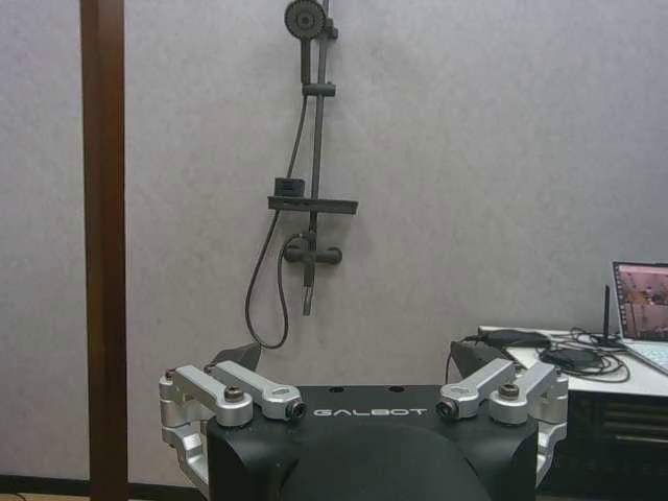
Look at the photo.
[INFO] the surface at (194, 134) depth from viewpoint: 1.4 m
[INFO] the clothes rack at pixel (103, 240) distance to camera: 0.5 m
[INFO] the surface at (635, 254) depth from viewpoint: 1.4 m
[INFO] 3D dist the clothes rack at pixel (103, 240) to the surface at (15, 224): 1.2 m
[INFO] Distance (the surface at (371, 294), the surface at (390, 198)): 0.3 m
